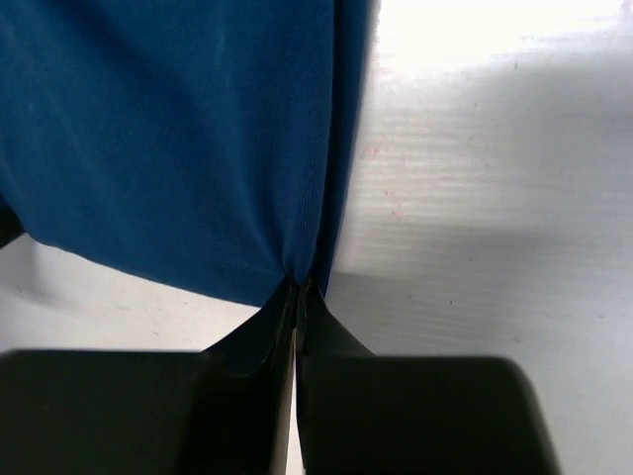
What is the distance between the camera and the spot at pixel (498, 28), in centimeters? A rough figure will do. 10 centimeters
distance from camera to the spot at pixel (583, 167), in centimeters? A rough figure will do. 10 centimeters
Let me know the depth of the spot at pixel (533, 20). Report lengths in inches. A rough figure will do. 4 inches
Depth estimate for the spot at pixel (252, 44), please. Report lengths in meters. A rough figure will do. 0.12 meters
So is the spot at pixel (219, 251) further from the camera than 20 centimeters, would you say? no
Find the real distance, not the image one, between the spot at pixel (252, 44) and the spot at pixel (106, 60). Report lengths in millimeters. 69 millimeters
